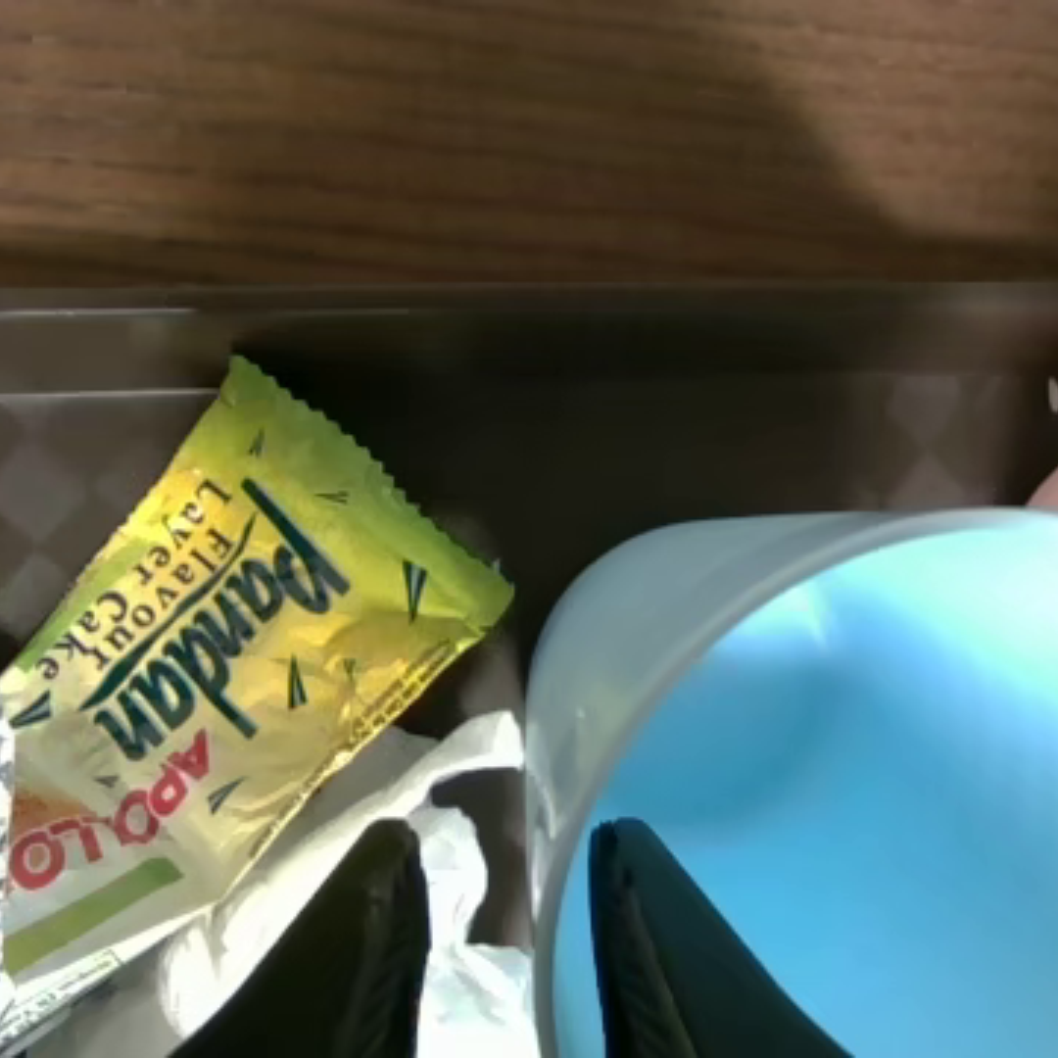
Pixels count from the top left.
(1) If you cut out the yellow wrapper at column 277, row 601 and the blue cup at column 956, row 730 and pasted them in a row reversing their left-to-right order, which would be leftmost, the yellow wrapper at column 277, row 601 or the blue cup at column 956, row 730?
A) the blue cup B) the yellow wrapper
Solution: A)
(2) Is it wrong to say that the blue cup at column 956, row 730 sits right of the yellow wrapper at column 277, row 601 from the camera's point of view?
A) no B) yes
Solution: A)
